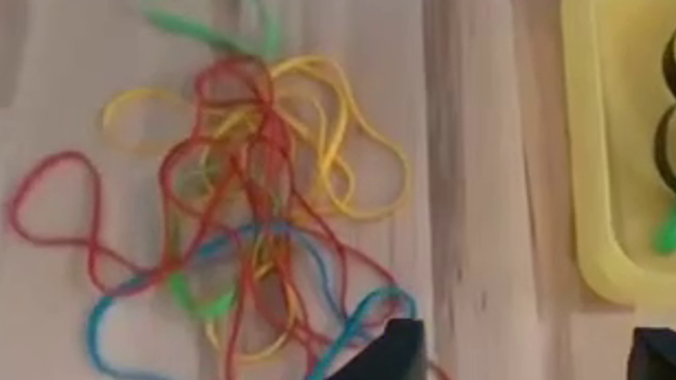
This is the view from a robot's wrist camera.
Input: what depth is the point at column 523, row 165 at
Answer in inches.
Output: The point at column 523, row 165 sits about 12.4 inches away.
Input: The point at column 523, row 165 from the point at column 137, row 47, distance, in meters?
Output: Approximately 0.184 meters.
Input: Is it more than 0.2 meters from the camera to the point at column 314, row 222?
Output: Yep
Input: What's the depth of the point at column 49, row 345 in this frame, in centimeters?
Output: 29.6 centimeters or so.
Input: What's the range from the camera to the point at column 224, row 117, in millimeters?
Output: About 330 millimeters.
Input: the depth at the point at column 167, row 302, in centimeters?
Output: It's about 30.0 centimeters away.
